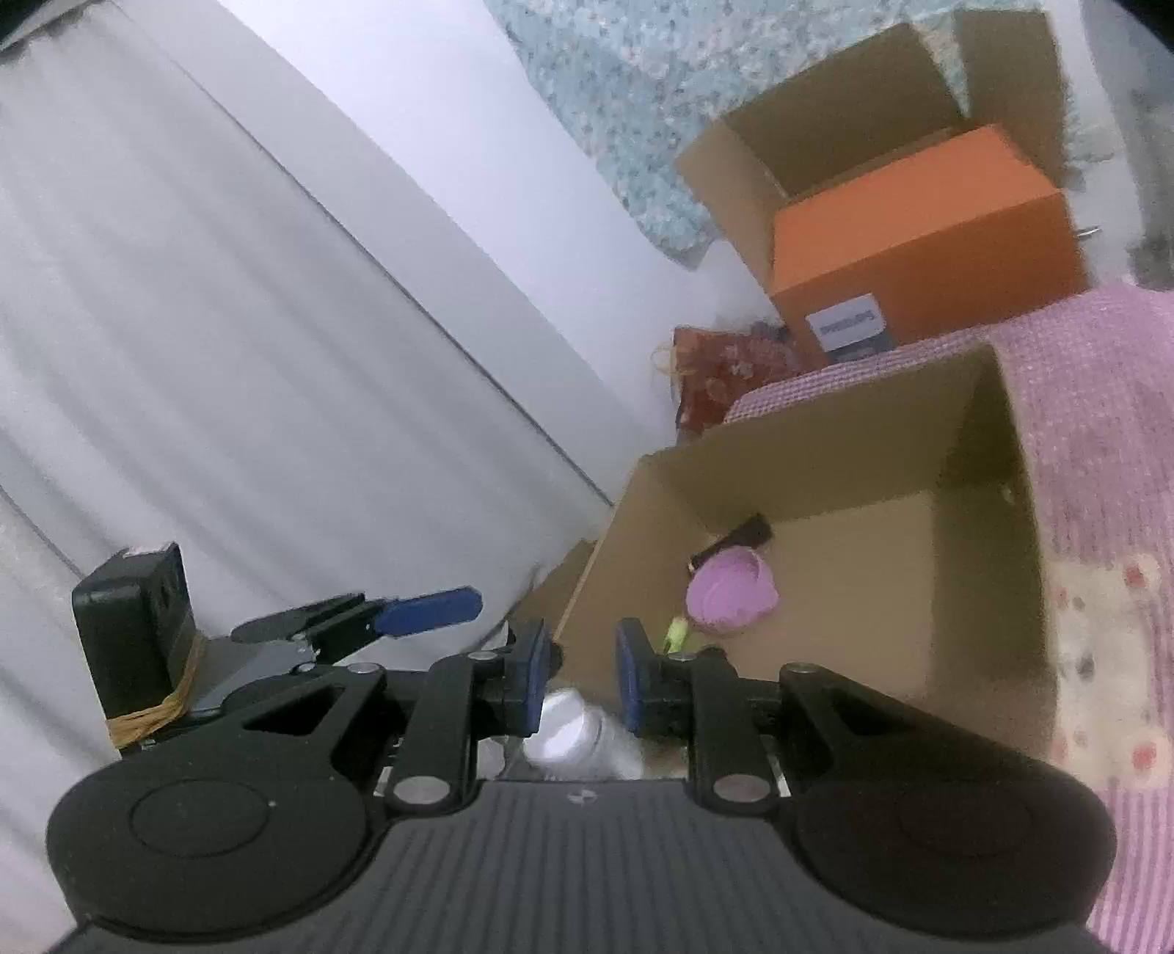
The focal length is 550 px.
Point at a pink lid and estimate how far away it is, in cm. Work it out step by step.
Location: (731, 591)
Opposite edges: (690, 616), (768, 567)
Apparent size = sqrt((768 - 690)**2 + (616 - 567)**2) = 92 px
True size ~ 7.2 cm
Depth = focal length * true size / apparent size = 550 * 7.2 / 92 = 43.0 cm
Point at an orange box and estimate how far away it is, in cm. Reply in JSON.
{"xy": [955, 233], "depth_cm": 45.1}
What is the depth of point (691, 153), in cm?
59.3
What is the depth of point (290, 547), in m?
1.013
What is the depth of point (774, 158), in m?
0.798
